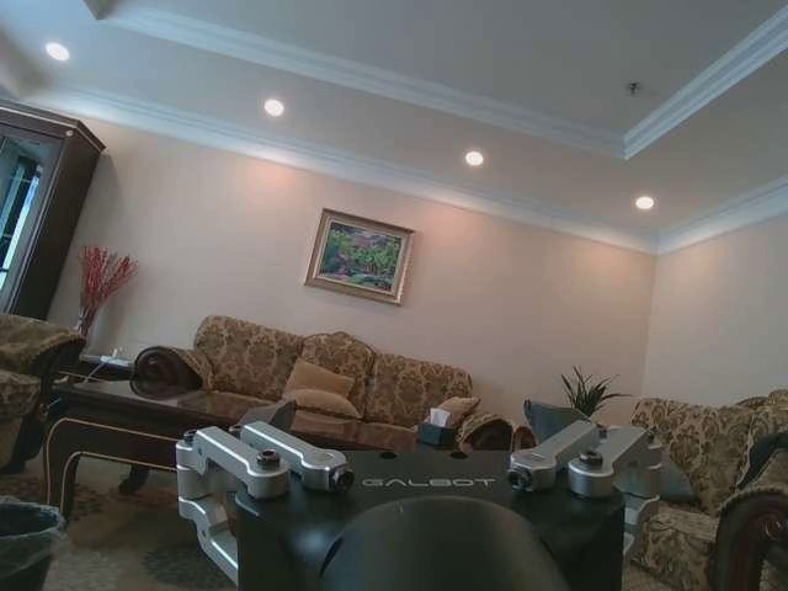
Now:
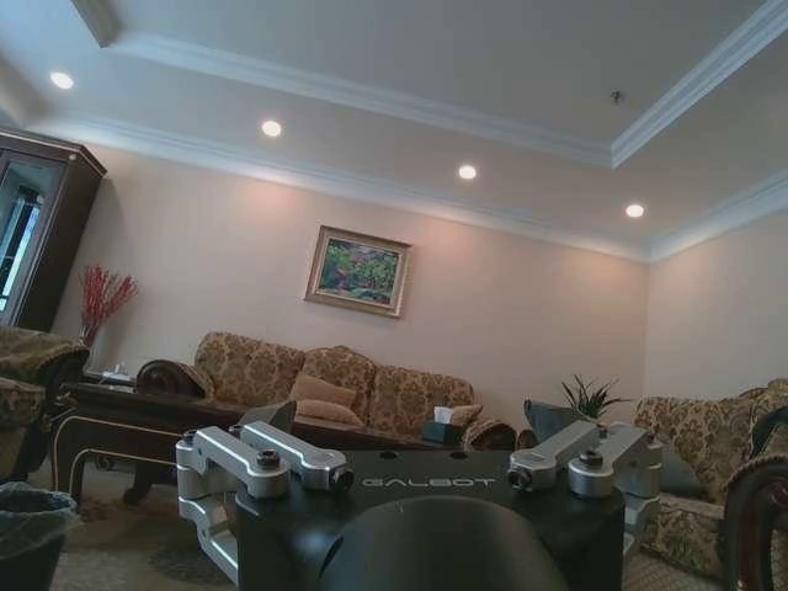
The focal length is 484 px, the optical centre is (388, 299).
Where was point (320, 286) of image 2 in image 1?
[321, 270]
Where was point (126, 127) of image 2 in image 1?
[125, 101]
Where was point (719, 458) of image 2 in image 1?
[715, 467]
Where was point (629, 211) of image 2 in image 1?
[639, 202]
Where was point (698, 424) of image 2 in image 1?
[696, 430]
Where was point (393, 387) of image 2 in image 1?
[391, 375]
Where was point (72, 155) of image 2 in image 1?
[69, 131]
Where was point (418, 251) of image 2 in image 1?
[421, 237]
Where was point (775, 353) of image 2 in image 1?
[778, 358]
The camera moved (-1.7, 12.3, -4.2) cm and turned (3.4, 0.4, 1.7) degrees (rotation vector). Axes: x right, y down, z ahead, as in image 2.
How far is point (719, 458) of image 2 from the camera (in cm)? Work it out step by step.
Match in image 1: (715, 467)
Lens distortion: small
Corrected for the turn = (715, 467) rotated by (-3.4, -0.4, -1.7) degrees = (723, 489)
Shift in y = 489 - 458 = 31 px
Pixels from centre = 489 - 299 = 190 px
Depth = (focal length * move down - pixels from centre * move ahead) / shift = (484 * 12.3 - 190 * (-4.2)) / 31 = (5953.2 - (-798)) / 31 = 6751.2 / 31 = 217.8 cm
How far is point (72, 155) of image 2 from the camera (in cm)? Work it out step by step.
Match in image 1: (69, 131)
Lens distortion: small
Corrected for the turn = (69, 131) rotated by (-3.4, -0.4, -1.7) degrees = (66, 171)
Shift in y = 171 - 155 = 16 px
Pixels from centre = 171 - 299 = -128 px
Depth = (focal length * move down - pixels from centre * move ahead) / shift = (484 * 12.3 - (-128) * (-4.2)) / 16 = (5953.2 - 537.6) / 16 = 5415.6 / 16 = 338.5 cm
